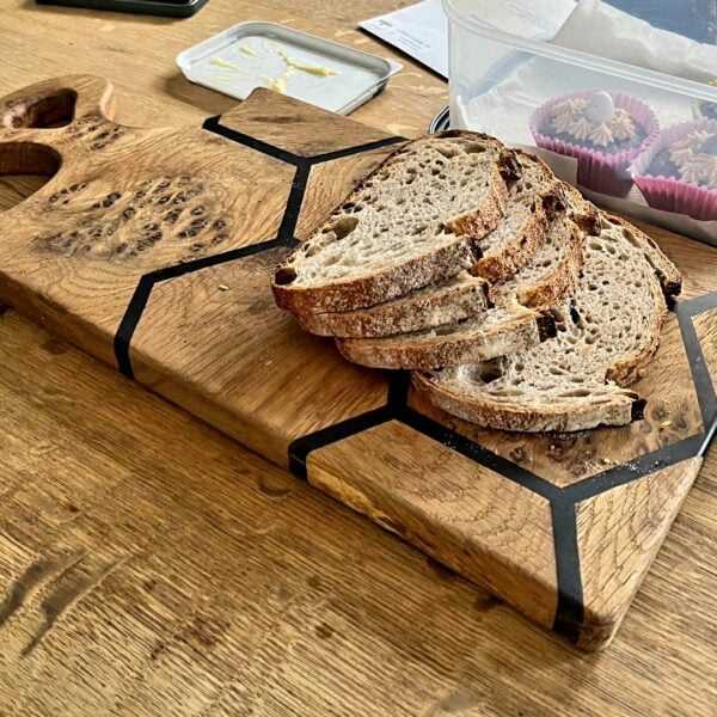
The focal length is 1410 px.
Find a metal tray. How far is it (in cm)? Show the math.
Location: (287, 67)
Edge pixels: (177, 55), (390, 77)
Apparent size = sqrt((390 - 177)^2 + (77 - 55)^2) = 214 px
True size: about 15.8 cm
Distance from the camera = focal length * true size / apparent size = 1410 * 15.8 / 214 = 104.1 cm
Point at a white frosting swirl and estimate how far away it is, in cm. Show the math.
Location: (588, 128)
Edge pixels: (552, 114), (635, 133)
Apparent size = sqrt((635 - 552)^2 + (133 - 114)^2) = 85 px
True size: about 5.2 cm
Distance from the camera = focal length * true size / apparent size = 1410 * 5.2 / 85 = 86.3 cm
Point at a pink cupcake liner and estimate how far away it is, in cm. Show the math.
Location: (593, 159)
Edge pixels: (531, 127), (636, 155)
Apparent size = sqrt((636 - 531)^2 + (155 - 127)^2) = 109 px
True size: about 6.7 cm
Distance from the camera = focal length * true size / apparent size = 1410 * 6.7 / 109 = 86.7 cm
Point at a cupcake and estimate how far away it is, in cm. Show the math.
Location: (596, 135)
Edge pixels: (534, 114), (641, 151)
Apparent size = sqrt((641 - 534)^2 + (151 - 114)^2) = 113 px
True size: about 6.9 cm
Distance from the camera = focal length * true size / apparent size = 1410 * 6.9 / 113 = 86.1 cm
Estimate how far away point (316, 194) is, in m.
0.866
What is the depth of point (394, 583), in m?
0.691
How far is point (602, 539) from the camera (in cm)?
67.2
